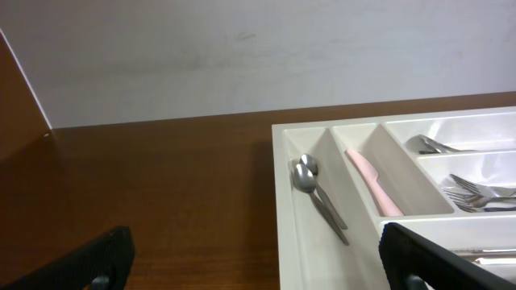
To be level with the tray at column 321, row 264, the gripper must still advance 4.5 in.
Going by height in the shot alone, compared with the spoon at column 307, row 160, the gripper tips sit lower.
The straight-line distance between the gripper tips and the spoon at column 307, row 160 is 11.8 in.
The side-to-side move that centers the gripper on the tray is 2.5 in right.
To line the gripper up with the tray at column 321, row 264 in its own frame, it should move 2.5 in right and 6.1 in down.
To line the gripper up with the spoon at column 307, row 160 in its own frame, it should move 2.8 in right and 4.6 in down.
